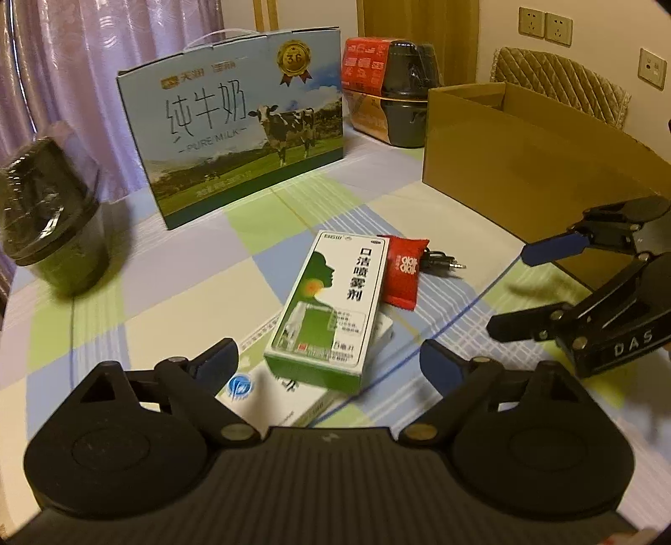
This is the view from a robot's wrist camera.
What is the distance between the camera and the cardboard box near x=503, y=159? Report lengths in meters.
0.275 m
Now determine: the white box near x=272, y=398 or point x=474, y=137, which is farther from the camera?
Point x=474, y=137
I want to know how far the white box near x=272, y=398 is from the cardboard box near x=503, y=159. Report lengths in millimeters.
305 mm
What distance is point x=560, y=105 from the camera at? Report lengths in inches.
12.8 in
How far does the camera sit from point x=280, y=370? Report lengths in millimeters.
178 mm
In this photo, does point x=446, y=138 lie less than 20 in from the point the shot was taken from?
Yes
